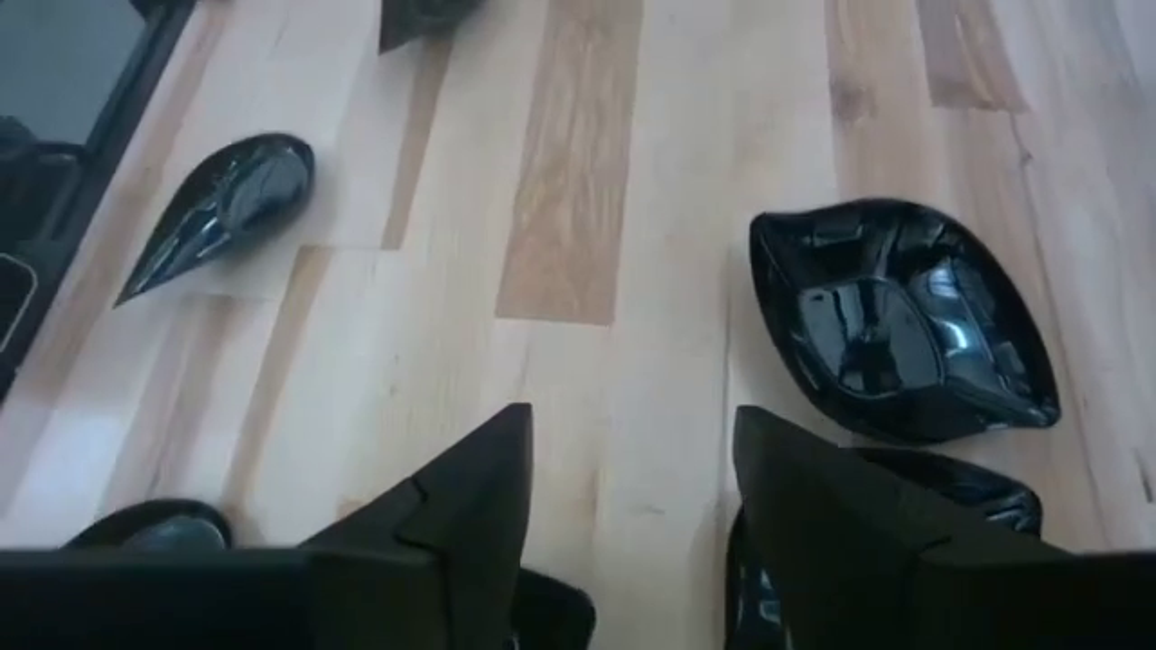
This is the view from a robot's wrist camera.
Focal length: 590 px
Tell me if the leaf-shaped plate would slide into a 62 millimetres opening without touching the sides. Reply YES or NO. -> NO
